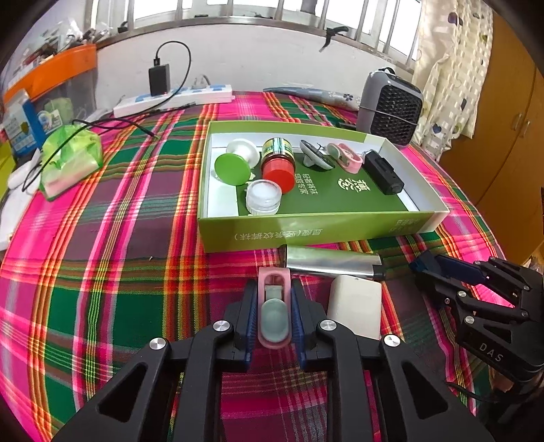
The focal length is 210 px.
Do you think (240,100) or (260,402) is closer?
(260,402)

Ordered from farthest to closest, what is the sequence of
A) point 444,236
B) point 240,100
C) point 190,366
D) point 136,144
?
1. point 240,100
2. point 136,144
3. point 444,236
4. point 190,366

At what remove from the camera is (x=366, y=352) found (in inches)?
2.54

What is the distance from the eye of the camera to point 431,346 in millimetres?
108

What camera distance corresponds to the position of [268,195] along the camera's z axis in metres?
0.16

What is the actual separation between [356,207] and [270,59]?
0.55 meters

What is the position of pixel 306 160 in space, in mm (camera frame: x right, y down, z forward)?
(37, -75, 213)

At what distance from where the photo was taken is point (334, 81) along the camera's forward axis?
1.767ft

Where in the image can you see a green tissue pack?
[71, 156]

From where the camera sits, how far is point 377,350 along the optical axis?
6.4cm

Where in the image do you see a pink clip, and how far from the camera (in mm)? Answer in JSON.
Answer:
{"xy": [274, 316], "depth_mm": 100}

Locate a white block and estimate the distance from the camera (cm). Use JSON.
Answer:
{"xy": [355, 306], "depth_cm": 10.9}

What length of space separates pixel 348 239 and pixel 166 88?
42.4 centimetres

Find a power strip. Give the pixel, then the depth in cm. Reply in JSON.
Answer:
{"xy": [173, 99], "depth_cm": 31.3}

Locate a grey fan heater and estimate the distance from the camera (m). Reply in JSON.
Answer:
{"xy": [391, 109], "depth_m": 0.247}

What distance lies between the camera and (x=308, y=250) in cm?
14.1

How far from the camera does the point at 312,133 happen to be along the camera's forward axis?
230 mm

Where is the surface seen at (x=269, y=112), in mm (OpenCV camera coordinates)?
(-3, -215, 336)

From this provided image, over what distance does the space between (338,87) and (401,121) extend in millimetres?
426

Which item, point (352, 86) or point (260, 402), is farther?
point (352, 86)

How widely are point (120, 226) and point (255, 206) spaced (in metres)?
0.12

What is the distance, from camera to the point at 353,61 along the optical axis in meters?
0.48

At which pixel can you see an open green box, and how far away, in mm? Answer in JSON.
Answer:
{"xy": [306, 231], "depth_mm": 138}
